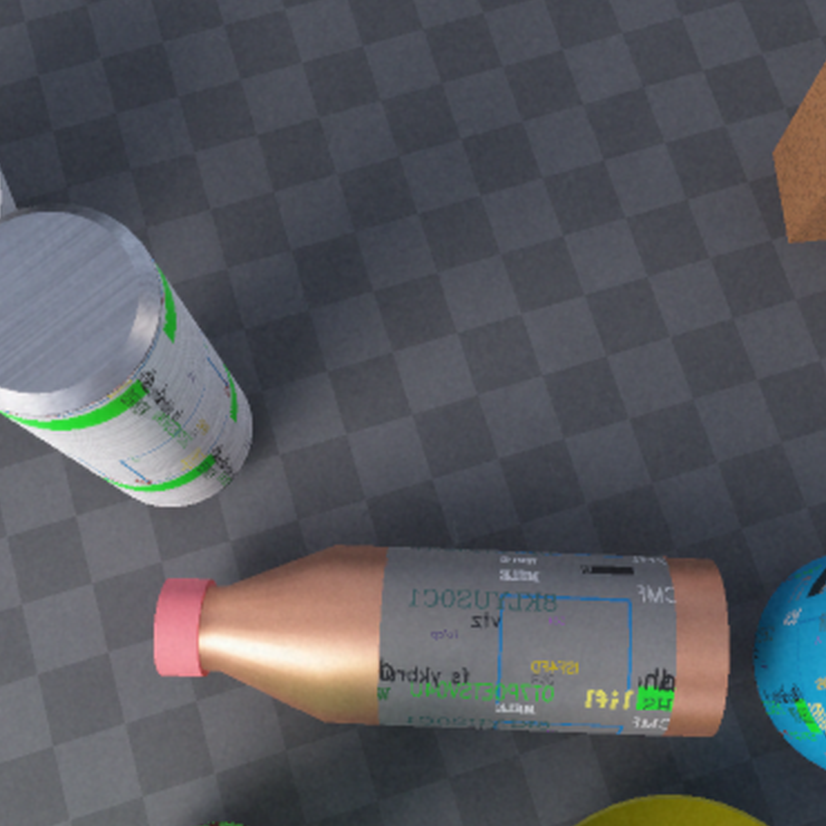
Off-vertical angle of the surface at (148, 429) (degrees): 0 deg
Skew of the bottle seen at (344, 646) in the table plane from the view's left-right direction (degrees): 3 deg
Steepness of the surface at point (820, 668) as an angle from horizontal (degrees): 90 deg
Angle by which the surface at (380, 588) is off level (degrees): 27 deg
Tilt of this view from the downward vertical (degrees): 15 deg
